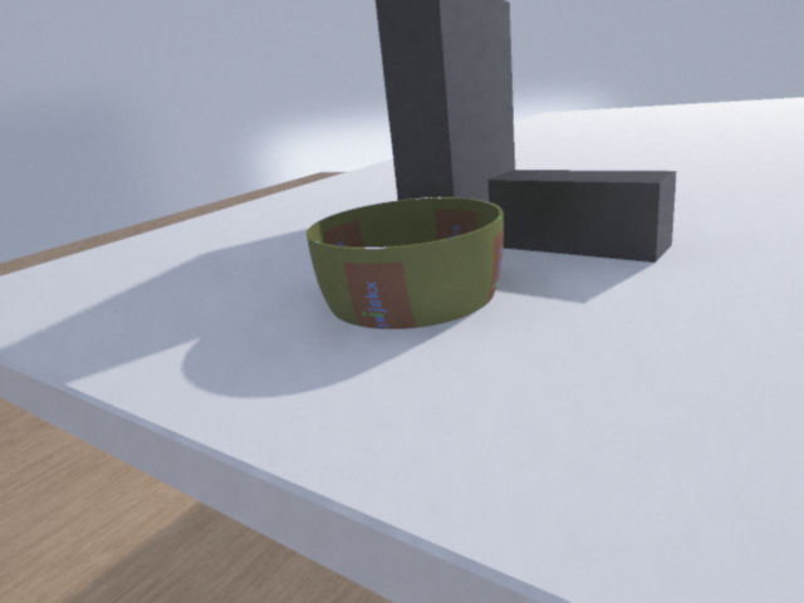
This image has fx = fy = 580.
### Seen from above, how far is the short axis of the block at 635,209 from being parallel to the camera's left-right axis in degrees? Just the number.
51

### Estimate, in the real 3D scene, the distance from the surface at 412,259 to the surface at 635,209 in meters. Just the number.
0.14

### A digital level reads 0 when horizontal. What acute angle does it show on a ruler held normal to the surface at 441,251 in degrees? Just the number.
1

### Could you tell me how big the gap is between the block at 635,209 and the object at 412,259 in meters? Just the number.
0.04

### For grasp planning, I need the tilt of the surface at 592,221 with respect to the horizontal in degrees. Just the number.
90

